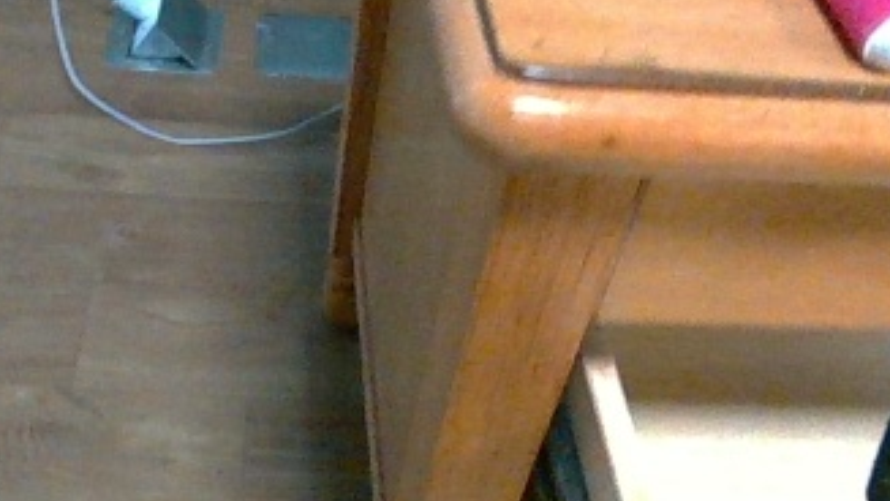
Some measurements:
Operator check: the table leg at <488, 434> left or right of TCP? Right.
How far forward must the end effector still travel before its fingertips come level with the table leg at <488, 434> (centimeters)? 21.0 centimetres.
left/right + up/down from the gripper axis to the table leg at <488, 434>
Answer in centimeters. Right: 5.1 centimetres; down: 16.9 centimetres.
